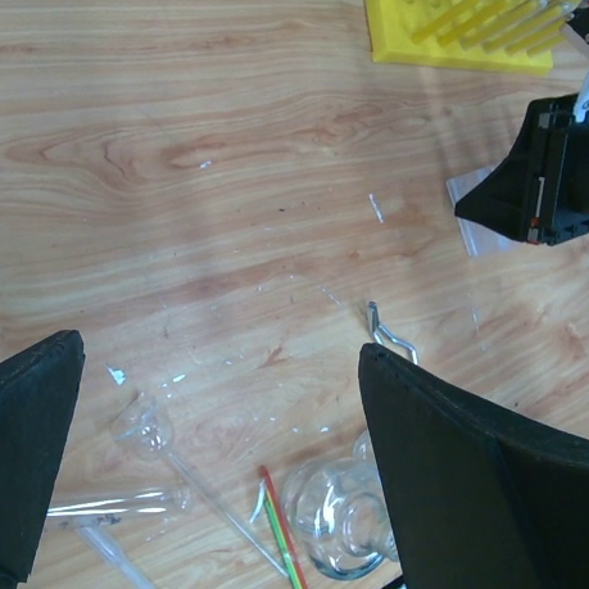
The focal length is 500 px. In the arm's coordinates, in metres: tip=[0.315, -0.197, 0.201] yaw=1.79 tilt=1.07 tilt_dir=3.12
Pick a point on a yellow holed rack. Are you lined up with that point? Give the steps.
Yellow holed rack: pixel (422, 21)
Where the gripper would land if lowered vertically: (103, 353)
Offset right in the image ~ 0.262 m
Offset up in the image ~ 0.301 m
Image right, in the arm's axes = (cos(yaw), sin(yaw)) = (cos(1.79), sin(1.79)) = (-0.217, 0.976)
Image up, in the arm's axes = (-sin(yaw), cos(yaw)) = (-0.976, -0.217)
Move = offset right * image right + offset up * image up = 0.262 * (-0.217, 0.976) + 0.301 * (-0.976, -0.217) = (-0.351, 0.190) m
New position = tip + move = (0.315, -0.197) + (-0.351, 0.190) = (-0.036, -0.007) m
Length of the move = sqrt((-0.351)**2 + 0.190**2) = 0.399 m
Lined up (within 0.02 m)? 0.399 >= 0.02, so no
